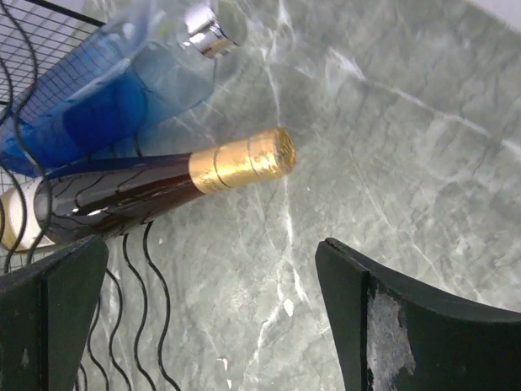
<question>Suppose two copies of the wine bottle at x=110, y=194 slid sideways at the same speed in opposite directions. Which way, right or left, is the one that exits the photo last going? Return JSON.</question>
<answer>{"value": "right"}</answer>
<question>If the wine bottle at x=110, y=194 were stacked directly on top of the silver cap at x=215, y=21, which way would the wine bottle at x=110, y=194 have to shift sideways in the image: left or right? Return JSON.</question>
<answer>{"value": "right"}</answer>
